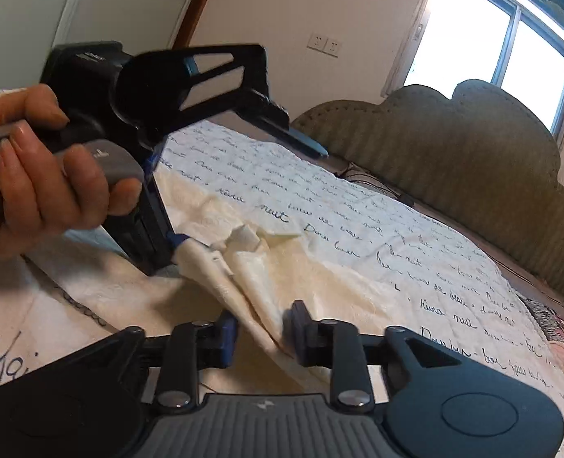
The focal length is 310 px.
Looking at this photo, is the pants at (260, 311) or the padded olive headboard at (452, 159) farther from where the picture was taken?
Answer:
The padded olive headboard.
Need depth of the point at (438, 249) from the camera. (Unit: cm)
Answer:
Roughly 57.2 centimeters.
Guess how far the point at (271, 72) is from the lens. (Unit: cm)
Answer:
Roughly 146.5 centimeters.
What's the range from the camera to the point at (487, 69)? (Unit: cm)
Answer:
Roughly 125.8 centimeters.
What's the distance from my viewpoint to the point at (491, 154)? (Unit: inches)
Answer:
Roughly 51.3 inches.
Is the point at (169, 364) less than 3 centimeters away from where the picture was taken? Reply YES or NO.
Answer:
NO.
